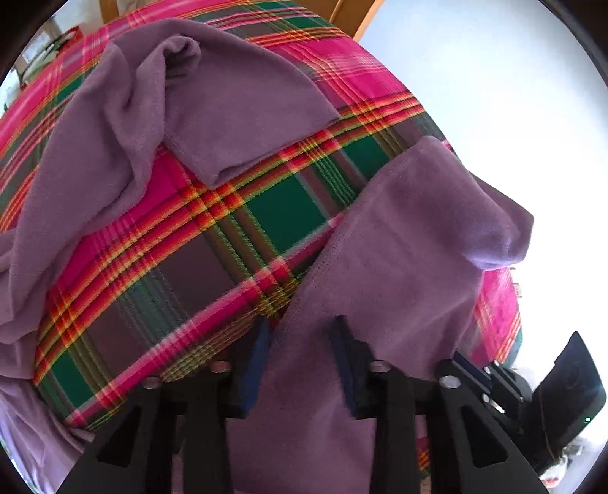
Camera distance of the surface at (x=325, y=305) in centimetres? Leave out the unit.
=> 11.1
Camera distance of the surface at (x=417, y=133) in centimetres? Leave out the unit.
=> 16.5
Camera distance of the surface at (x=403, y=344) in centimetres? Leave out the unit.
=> 12.2
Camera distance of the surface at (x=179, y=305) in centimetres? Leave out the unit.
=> 10.7
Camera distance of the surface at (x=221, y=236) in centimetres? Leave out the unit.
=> 11.6
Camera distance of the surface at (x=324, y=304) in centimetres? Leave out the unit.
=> 11.1
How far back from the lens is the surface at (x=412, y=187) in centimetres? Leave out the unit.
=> 12.8
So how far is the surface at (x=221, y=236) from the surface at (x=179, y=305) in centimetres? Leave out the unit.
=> 4.2
